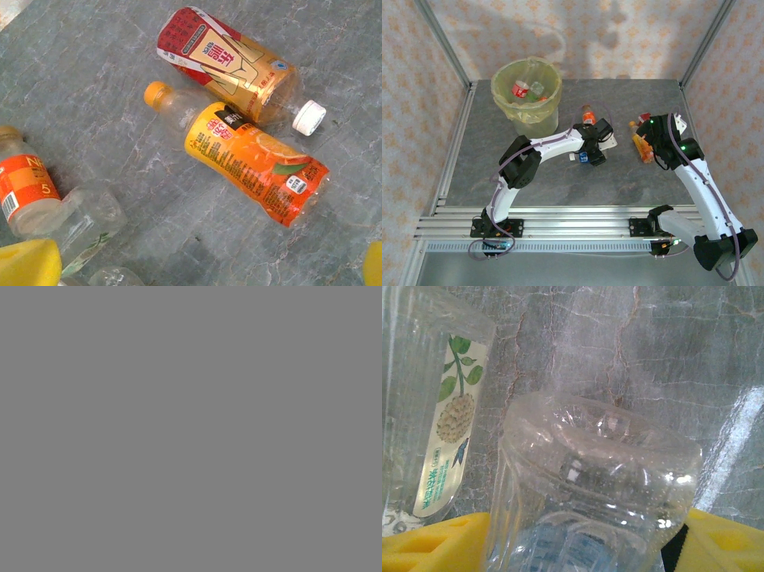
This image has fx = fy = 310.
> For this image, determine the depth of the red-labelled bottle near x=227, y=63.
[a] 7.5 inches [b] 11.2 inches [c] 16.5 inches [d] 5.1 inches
[b] 11.2 inches
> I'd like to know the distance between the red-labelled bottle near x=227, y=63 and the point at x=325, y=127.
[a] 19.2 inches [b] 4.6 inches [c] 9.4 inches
[b] 4.6 inches
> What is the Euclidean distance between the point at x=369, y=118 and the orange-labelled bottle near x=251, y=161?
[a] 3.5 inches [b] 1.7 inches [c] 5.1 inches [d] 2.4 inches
[c] 5.1 inches
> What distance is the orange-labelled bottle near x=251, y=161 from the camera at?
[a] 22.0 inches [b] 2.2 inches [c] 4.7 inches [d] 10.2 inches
[d] 10.2 inches
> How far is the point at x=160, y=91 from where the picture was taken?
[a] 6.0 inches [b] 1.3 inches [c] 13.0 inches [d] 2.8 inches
[c] 13.0 inches
